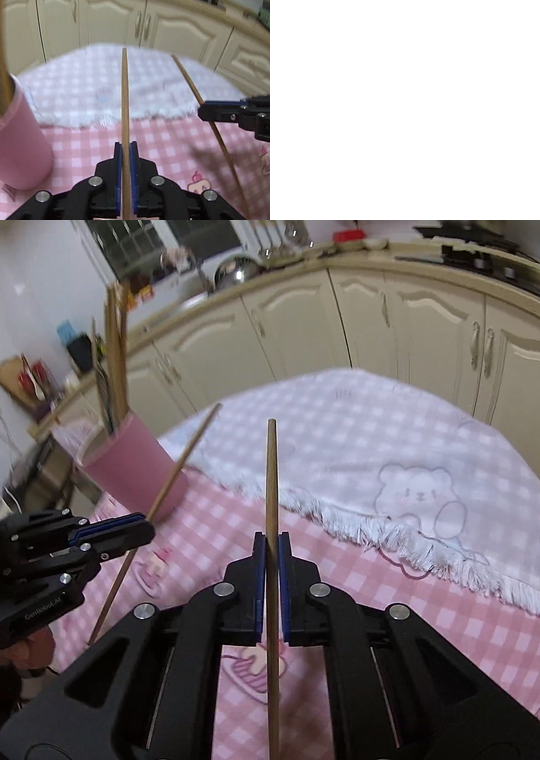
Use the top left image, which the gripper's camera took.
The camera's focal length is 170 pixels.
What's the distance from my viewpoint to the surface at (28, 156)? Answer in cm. 12.7 cm.
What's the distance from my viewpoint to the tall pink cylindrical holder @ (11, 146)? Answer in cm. 10.2 cm.
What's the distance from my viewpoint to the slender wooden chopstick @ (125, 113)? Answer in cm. 13.9 cm.
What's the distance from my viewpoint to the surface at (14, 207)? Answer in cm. 13.2 cm.
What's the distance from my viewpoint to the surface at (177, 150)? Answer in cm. 22.0 cm.
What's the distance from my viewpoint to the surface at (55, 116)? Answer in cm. 22.2 cm.
